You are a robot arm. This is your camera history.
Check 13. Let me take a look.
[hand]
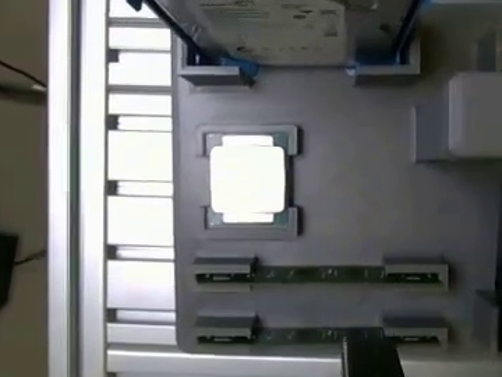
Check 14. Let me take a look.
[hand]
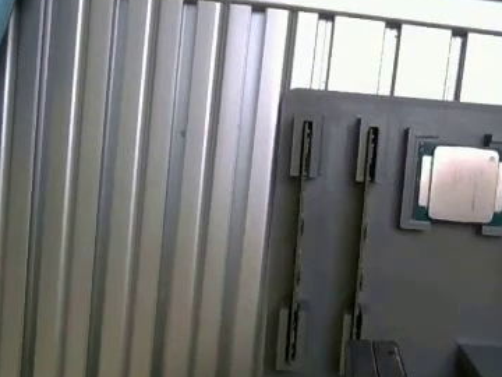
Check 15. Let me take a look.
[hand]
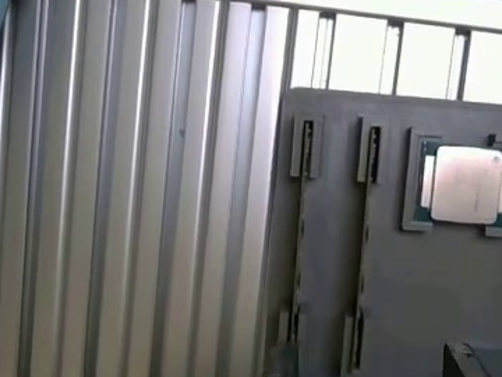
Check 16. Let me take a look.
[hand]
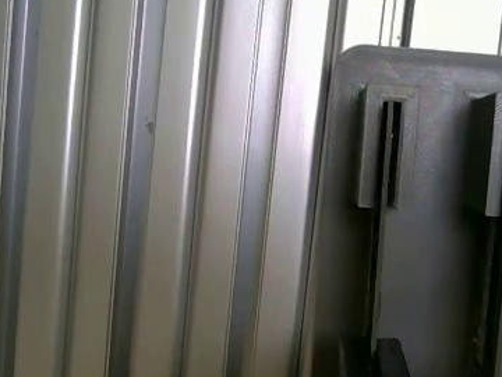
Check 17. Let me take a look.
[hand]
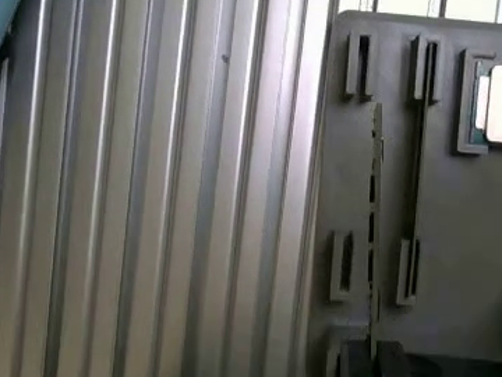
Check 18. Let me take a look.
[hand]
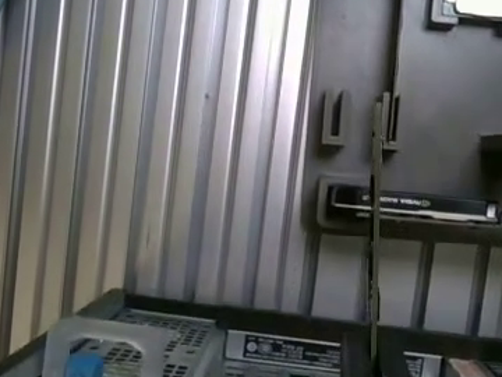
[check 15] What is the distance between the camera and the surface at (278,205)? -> 32.5 cm.
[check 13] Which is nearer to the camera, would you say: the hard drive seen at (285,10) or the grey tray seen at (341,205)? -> The hard drive.
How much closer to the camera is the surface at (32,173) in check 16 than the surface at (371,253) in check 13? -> 12.6 cm.
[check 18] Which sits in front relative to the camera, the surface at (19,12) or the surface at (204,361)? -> The surface at (204,361).
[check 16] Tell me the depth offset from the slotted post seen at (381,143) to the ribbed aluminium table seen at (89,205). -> 3.9 cm.
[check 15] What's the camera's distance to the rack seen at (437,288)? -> 31.1 cm.
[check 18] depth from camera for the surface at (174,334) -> 34.3 cm.
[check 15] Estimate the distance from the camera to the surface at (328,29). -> 32.0 cm.
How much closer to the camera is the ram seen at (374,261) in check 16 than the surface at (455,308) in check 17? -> 14.3 cm.
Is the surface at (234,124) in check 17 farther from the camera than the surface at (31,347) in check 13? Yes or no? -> No.
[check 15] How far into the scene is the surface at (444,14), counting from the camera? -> 30.8 cm.
